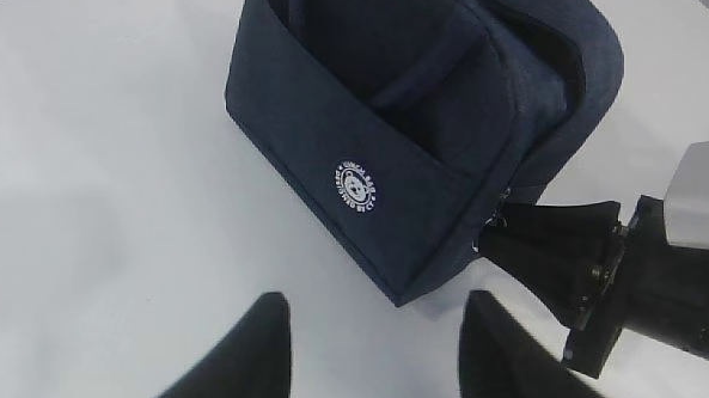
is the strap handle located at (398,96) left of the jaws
No.
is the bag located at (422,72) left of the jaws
No.
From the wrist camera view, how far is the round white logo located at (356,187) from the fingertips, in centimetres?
24.2 cm.
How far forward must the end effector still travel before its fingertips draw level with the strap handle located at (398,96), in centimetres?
Close to 20.4 cm.
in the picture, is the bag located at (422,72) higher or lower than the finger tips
The bag located at (422,72) is higher in the picture.
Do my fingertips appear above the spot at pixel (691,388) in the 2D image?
Yes.
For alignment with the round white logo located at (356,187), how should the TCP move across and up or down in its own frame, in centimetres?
Move 0.9 cm left and 6.1 cm down.
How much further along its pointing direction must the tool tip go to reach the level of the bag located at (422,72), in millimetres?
193 mm forward.
